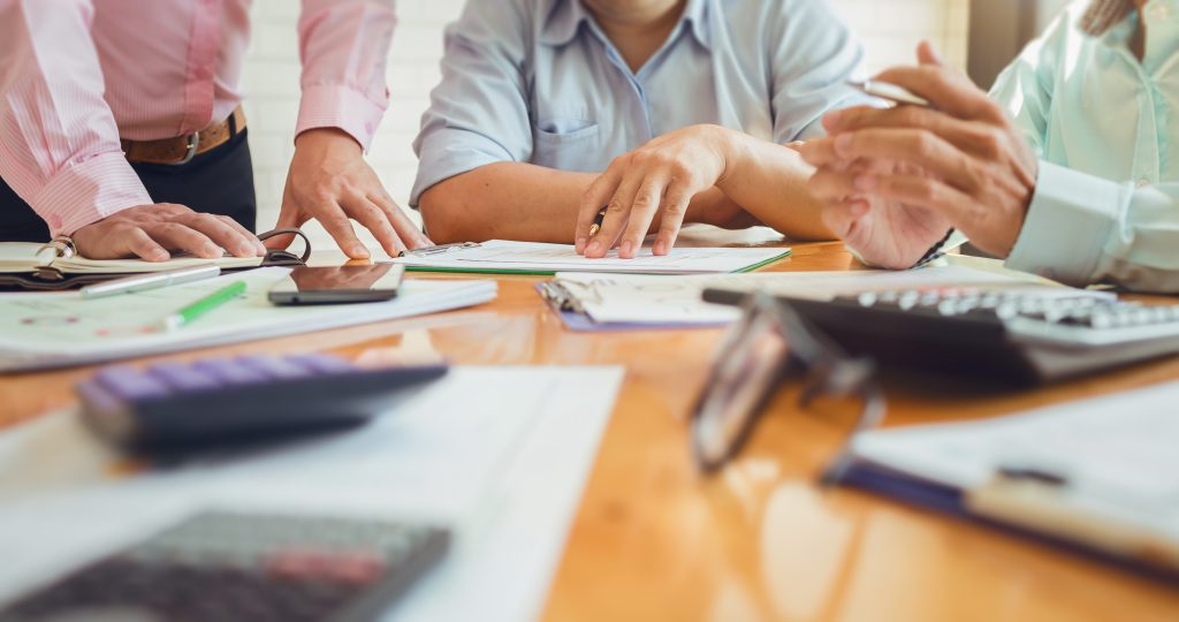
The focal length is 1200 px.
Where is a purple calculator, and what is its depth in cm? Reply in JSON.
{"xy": [240, 400], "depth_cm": 50.5}
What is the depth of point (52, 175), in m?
1.209
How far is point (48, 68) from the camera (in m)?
1.205
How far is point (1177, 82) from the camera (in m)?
1.229
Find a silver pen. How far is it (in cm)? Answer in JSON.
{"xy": [150, 281], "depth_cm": 87.6}
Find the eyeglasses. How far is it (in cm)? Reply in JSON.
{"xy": [766, 371], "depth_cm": 51.2}
